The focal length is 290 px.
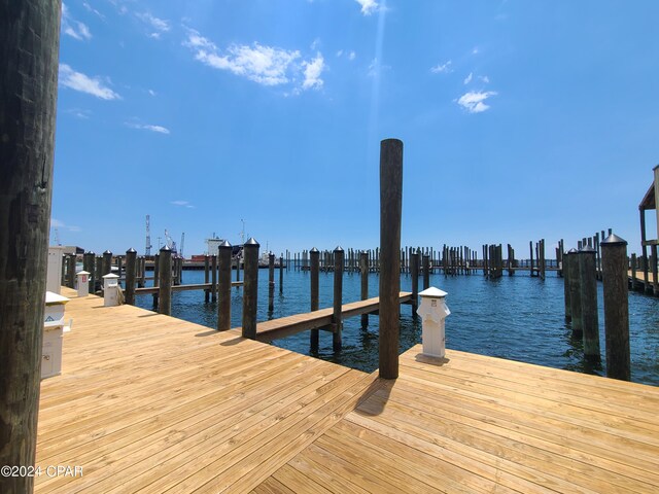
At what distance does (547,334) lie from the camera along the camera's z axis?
9.57 metres

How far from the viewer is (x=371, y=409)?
2506 millimetres

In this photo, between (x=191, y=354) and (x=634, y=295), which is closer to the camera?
(x=191, y=354)

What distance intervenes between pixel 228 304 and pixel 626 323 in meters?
5.87

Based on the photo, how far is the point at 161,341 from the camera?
15.1 ft

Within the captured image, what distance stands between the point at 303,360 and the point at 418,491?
2.29 metres

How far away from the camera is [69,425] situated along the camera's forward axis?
87.4 inches

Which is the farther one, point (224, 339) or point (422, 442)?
point (224, 339)

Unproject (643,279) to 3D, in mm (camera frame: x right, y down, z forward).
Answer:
(22094, 2286, 20156)

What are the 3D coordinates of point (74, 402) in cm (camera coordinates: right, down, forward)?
(-231, 141, 259)

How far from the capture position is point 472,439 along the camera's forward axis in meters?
2.09

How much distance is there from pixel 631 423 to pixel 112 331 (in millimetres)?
6978

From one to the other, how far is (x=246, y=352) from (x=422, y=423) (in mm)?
2632

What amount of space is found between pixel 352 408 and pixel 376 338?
789 centimetres

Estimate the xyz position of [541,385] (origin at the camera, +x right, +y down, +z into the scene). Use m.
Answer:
(2.27, 1.49, 3.07)

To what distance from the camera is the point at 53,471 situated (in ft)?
5.66

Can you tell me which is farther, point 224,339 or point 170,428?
point 224,339

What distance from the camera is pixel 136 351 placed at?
13.4 feet

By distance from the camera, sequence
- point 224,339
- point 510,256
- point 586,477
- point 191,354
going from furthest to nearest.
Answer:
point 510,256, point 224,339, point 191,354, point 586,477

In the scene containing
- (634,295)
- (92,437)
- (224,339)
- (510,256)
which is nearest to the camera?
(92,437)

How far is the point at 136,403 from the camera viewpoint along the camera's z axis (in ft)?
8.48

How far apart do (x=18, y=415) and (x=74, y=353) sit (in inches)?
155

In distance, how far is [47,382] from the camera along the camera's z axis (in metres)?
3.01
